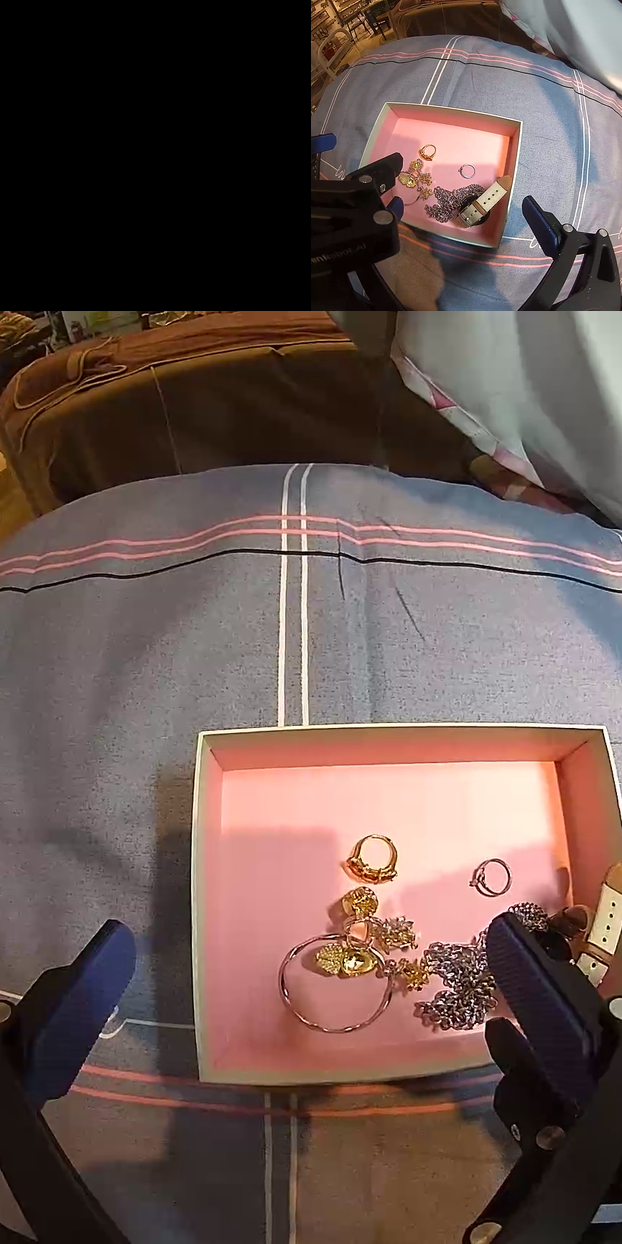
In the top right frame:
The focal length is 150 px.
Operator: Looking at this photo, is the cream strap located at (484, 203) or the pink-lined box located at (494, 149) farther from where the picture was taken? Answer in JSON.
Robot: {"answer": "pink-lined box"}
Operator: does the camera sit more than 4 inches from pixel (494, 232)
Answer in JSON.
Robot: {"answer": true}
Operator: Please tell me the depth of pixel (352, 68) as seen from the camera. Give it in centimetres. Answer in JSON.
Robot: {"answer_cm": 28.2}
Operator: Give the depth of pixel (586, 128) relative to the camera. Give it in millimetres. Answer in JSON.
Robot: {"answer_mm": 209}
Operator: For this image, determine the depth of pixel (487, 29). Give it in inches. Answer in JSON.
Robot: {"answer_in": 26.5}
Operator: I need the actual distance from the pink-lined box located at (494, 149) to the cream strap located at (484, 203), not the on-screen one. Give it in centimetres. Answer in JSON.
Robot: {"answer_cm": 9.4}
